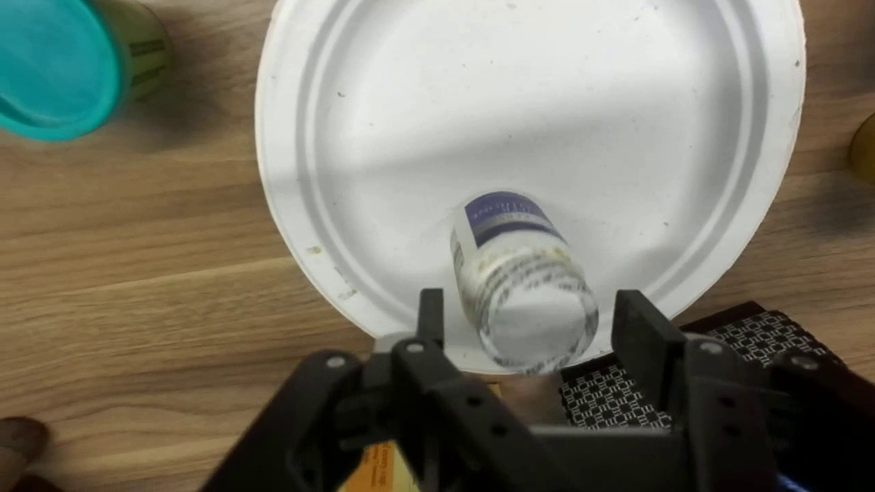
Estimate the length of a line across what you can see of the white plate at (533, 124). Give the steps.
True size ≈ 21.7 cm
Opposite edges: (263, 187), (778, 187)
Size in the image = 778 − 263 = 515 px
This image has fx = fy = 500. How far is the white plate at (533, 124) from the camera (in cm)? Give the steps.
Depth = focal length × true size / size in the image = 500 × 21.7 / 515 = 21.1 cm
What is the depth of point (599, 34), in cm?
20.3
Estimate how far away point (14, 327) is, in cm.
25.4
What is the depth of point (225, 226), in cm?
23.5
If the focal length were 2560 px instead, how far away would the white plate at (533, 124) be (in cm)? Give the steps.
Depth = focal length × true size / size in the image = 2560 × 21.7 / 515 = 107.9 cm
